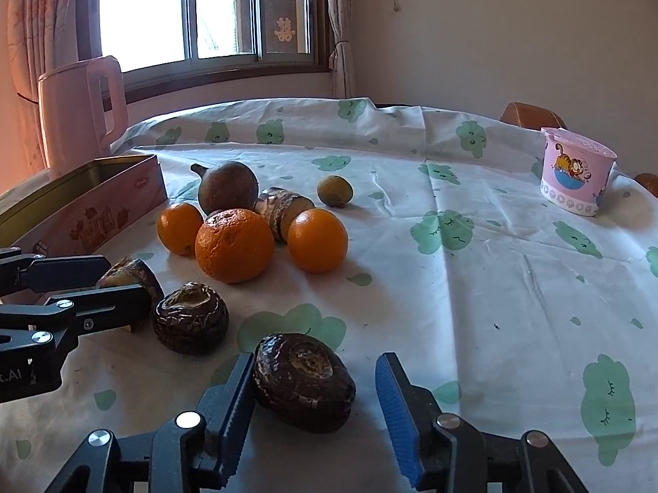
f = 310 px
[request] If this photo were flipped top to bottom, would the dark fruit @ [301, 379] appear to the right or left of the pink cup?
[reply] left
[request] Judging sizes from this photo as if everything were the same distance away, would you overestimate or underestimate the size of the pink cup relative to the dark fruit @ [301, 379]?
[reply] underestimate
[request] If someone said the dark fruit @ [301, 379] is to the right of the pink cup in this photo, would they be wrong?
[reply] yes
